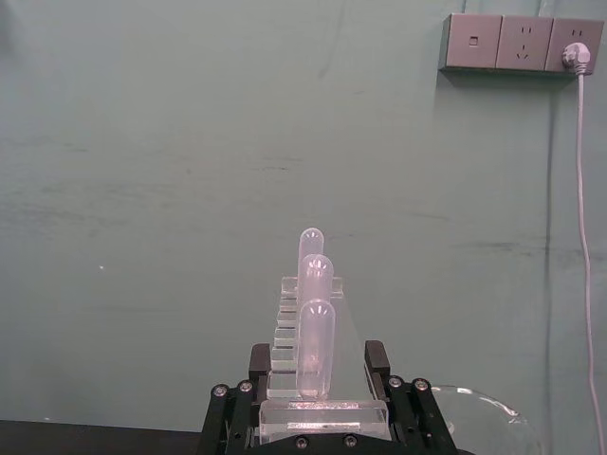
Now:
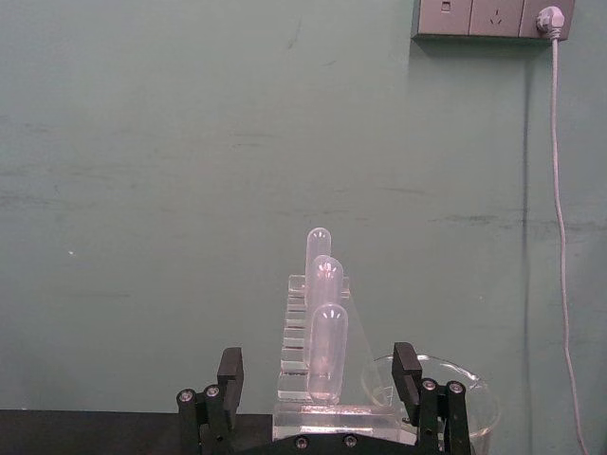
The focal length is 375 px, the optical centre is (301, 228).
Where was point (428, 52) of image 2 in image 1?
[455, 83]
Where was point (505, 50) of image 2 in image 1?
[531, 83]
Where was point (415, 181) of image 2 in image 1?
[440, 207]
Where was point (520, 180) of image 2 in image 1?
[543, 209]
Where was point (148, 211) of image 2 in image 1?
[178, 229]
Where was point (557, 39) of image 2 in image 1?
[582, 74]
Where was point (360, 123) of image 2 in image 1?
[387, 150]
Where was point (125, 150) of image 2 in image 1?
[159, 170]
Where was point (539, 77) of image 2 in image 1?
[563, 108]
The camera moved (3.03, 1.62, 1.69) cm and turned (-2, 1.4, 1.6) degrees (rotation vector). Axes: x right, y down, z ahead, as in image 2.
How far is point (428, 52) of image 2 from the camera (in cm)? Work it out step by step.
Match in image 1: (455, 83)
Lens distortion: small
Without the rotation = (455, 83) rotated by (2, -1.4, -1.6) degrees = (442, 65)
Parallax in x = 442 - 428 = 14 px
Pixels from centre = 442 - 301 = 141 px
Depth = (focal length · move right - pixels from centre · move ahead) / parallax = (375 · 3.03 - 141 · 1.69) / 14 = (1136.25 - 238.29) / 14 = 897.96 / 14 = 64.1 cm
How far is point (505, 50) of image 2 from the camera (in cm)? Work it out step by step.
Match in image 1: (531, 83)
Lens distortion: small
Without the rotation = (531, 83) rotated by (2, -1.4, -1.6) degrees = (517, 64)
Parallax in y = 64 - 50 = 14 px
Pixels from centre = 64 - 228 = -164 px
Depth = (focal length · move down - pixels from centre · move ahead) / parallax = (375 · 1.62 - (-164) · 1.69) / 14 = (607.5 - (-277.16)) / 14 = 884.66 / 14 = 63.2 cm
